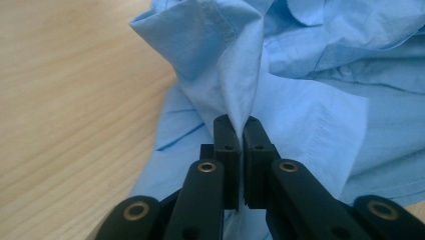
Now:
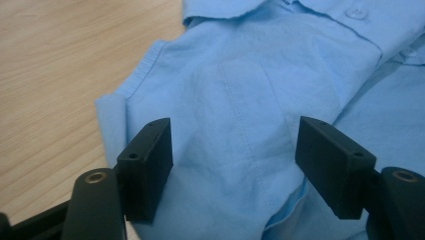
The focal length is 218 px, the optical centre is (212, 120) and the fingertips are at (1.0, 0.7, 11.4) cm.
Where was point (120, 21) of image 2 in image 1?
[93, 45]
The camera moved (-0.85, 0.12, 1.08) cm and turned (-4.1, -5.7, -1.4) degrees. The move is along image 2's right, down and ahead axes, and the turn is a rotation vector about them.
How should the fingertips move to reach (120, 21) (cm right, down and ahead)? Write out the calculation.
In image 1: (93, 45)
Lens distortion: small
With the camera's turn undone = (93, 45) rotated by (4.1, 5.7, 1.4) degrees = (119, 29)
Parallax in y = 29 - 21 = 8 px, too small to triangulate
Depth ~ 20.3 cm
Right of the camera ~ -8.7 cm
Down from the camera ~ -9.3 cm
From the fingertips = (right, down, depth) - fingertips = (-8.7, -9.3, 20.3) - (1.0, 0.7, 11.4) = (-9.7, -10.0, 8.9) cm
If I closed now, would that point be between the fingertips? no
